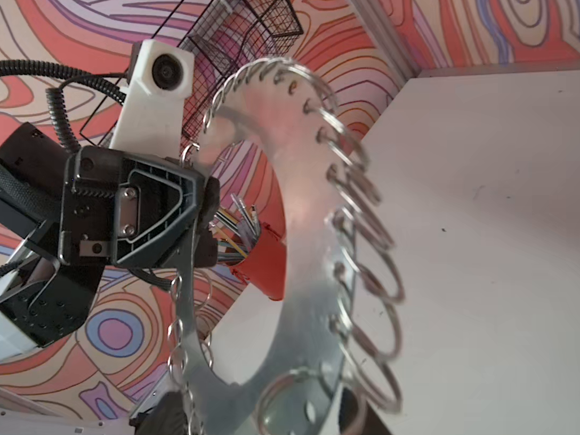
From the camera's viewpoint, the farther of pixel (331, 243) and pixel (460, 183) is pixel (460, 183).
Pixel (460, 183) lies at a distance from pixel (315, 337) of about 20.1 inches.
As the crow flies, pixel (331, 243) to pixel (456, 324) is 15.4 inches.
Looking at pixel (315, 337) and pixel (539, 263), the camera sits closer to pixel (315, 337).
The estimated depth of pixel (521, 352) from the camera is 14.9 inches.
